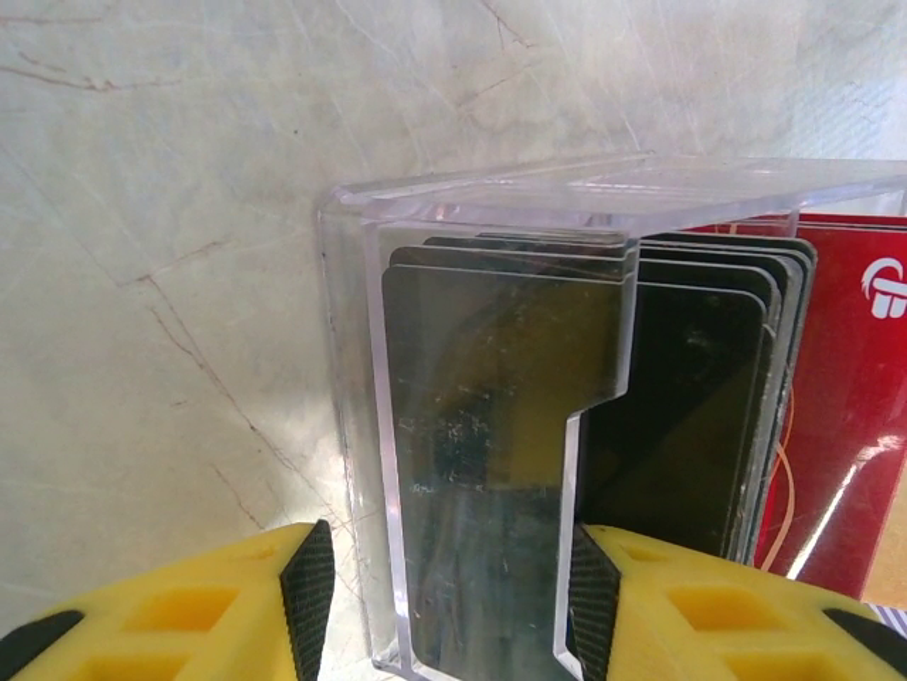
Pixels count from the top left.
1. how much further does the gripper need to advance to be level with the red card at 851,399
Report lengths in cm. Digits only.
2.0
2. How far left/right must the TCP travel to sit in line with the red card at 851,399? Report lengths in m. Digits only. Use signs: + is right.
+0.075
